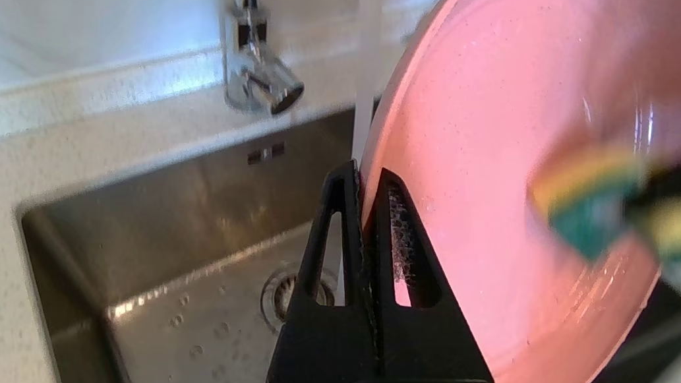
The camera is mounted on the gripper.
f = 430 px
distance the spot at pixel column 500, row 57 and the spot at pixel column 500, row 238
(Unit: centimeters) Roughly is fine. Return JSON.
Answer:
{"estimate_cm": 7}
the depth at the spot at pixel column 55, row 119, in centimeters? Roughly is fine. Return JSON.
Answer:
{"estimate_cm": 42}
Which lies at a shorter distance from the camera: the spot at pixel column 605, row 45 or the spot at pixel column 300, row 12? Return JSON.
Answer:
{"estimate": "spot at pixel column 605, row 45"}
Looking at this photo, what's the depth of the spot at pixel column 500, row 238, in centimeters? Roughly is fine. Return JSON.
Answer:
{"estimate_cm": 18}
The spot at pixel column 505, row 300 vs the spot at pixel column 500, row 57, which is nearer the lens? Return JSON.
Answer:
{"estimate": "spot at pixel column 500, row 57"}
